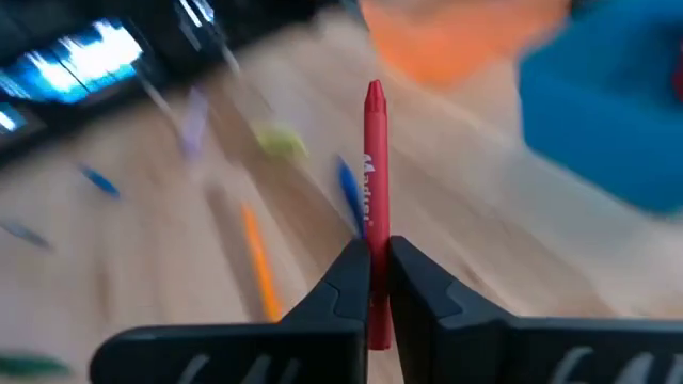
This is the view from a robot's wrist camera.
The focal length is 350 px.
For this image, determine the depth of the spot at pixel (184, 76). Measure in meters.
0.463 meters

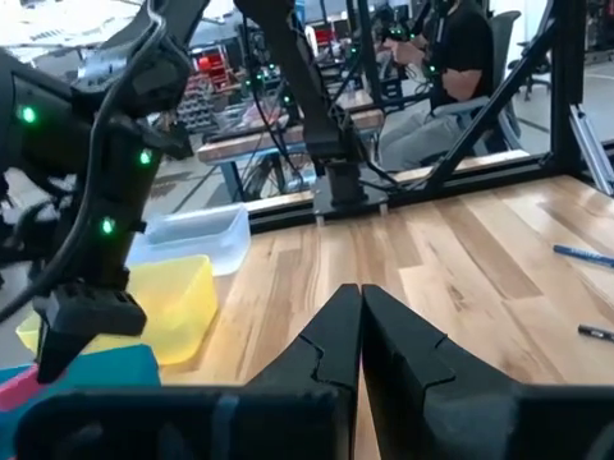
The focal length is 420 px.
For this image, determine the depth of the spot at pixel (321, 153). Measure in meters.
0.670 meters

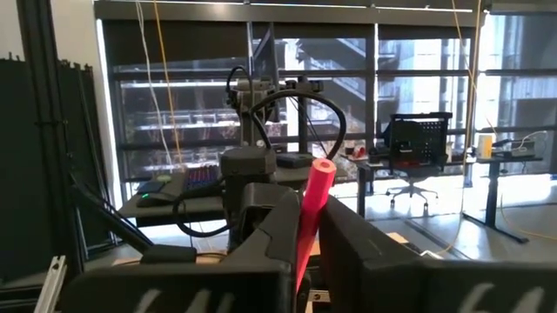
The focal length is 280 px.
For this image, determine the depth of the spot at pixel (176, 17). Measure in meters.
3.130 meters

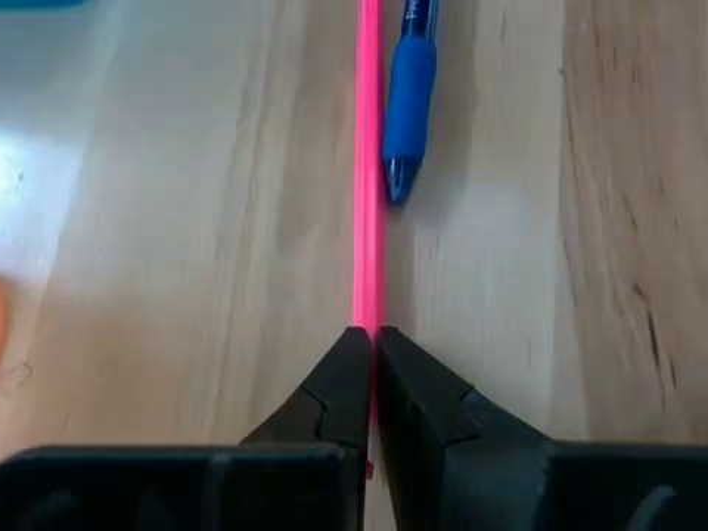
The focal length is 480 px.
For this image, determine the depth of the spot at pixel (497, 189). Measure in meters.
0.123 meters

